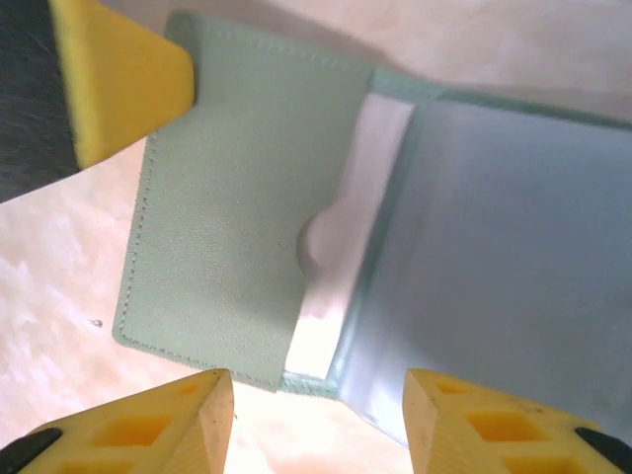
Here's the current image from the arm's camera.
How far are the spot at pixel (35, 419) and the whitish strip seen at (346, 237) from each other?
The distance is about 18.0 centimetres.
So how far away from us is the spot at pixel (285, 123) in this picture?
11.8 centimetres or so.
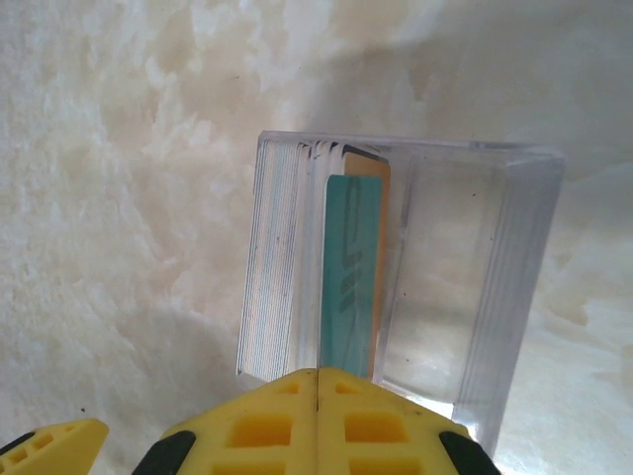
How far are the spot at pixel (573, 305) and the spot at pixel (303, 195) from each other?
The distance is about 10.1 centimetres.
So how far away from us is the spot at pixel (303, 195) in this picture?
11.2 centimetres or so.
